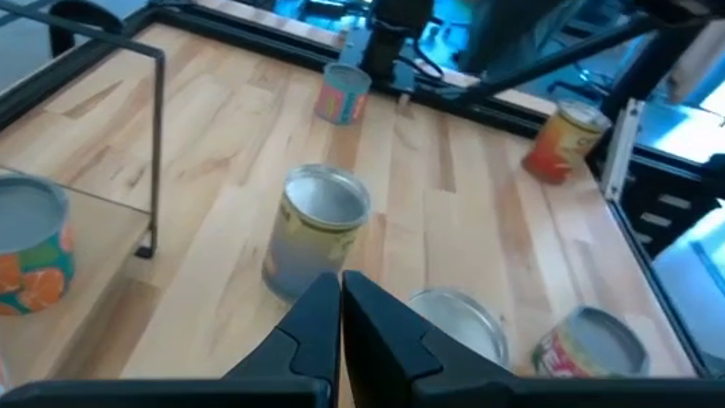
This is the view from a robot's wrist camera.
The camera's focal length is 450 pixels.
Operator: Give the depth of the orange-sided can @ <575, 126> relative to the camera.
(1) 39 inches
(2) 22 inches
Robot: 2
Operator: Does the orange-sided can @ <575, 126> fit in 1 inch of space side to side?
(1) No
(2) Yes
Robot: 1
